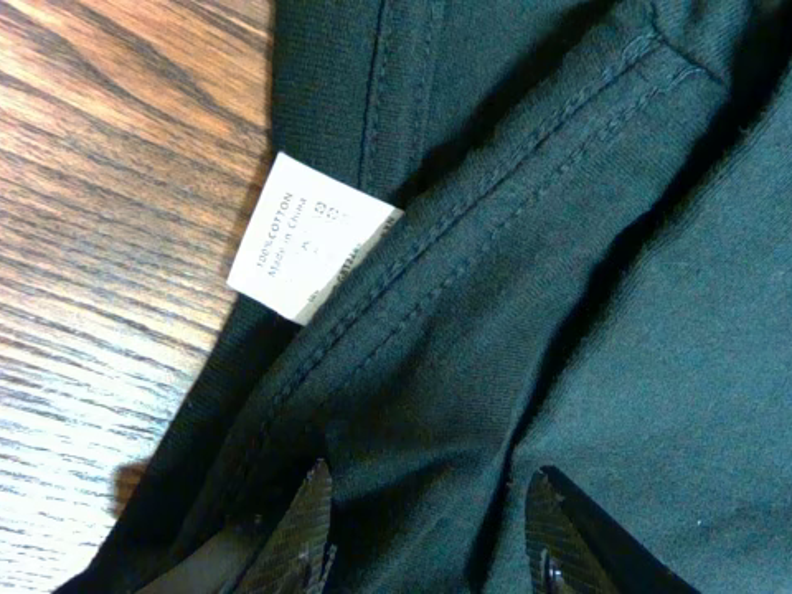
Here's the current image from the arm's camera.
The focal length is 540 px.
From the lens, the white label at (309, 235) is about 9.8 cm away.
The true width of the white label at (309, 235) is 2.0 cm.
